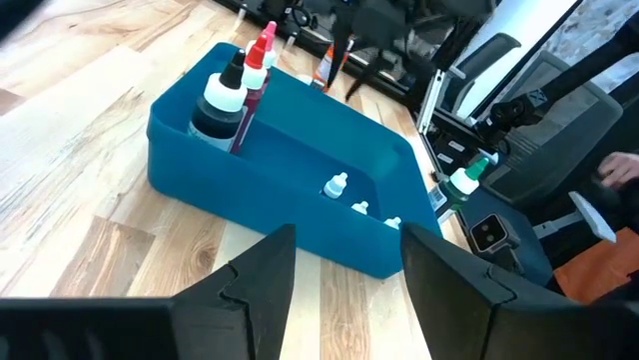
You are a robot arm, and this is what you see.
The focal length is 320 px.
Along where the gripper points, the separation between its tips and the white cap at pixel (x=464, y=184) is 0.227 metres.
Relative to the jaws, the side-to-side position of the white cap at pixel (x=464, y=184) is 0.142 metres to the right.
